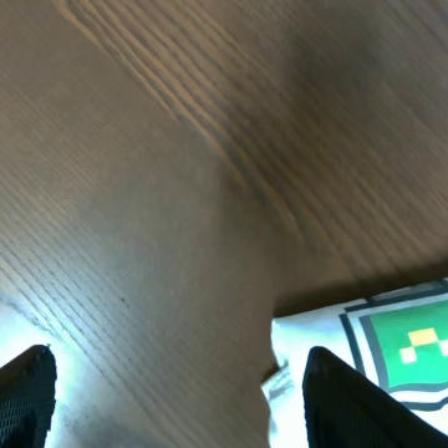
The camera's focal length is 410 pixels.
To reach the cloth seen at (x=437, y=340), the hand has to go right.
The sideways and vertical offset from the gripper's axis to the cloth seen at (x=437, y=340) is 17.8 cm to the right and 11.7 cm down.
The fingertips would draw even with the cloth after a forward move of 13.8 cm.
